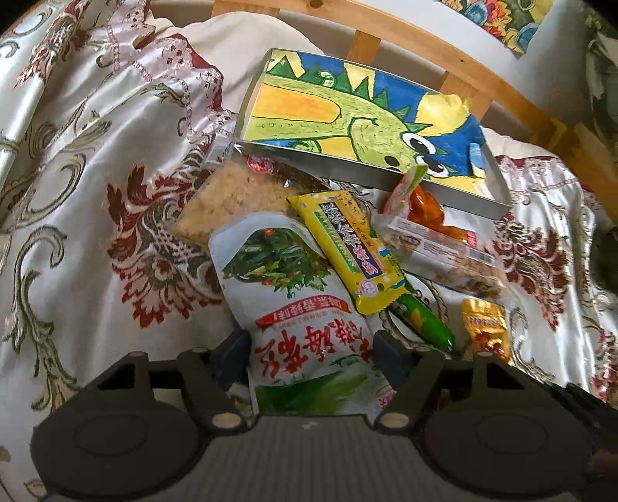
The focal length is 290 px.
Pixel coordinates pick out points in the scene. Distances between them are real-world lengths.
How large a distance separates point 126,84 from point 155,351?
0.281 meters

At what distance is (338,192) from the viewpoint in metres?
0.226

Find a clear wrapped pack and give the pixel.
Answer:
(444, 251)

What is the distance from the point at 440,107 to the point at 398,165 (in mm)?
210

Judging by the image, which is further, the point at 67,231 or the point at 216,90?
the point at 216,90

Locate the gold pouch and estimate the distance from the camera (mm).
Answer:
(485, 324), 193 mm

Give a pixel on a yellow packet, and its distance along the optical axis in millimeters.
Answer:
(348, 247), 201 millimeters

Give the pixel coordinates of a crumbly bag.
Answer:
[232, 201]

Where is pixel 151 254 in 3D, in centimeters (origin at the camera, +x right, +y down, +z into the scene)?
(-10.9, -0.9, 17.4)

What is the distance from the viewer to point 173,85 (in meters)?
0.229

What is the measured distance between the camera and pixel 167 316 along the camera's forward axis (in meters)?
0.155

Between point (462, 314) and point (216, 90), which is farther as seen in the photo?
point (216, 90)

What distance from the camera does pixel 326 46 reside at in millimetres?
400

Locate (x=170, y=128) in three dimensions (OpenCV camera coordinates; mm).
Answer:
(-143, -143, 243)

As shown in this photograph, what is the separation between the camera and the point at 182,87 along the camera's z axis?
0.240 m

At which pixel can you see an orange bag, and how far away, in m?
(425, 205), 0.263 m

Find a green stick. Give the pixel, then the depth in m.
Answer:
[425,321], 0.199 m

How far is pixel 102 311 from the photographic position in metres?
0.142

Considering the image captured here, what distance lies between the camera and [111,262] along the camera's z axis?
164 millimetres

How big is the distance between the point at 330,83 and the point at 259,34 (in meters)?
0.144

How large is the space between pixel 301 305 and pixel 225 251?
0.060 meters

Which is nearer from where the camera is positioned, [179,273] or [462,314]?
[179,273]

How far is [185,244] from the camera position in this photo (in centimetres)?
19.9
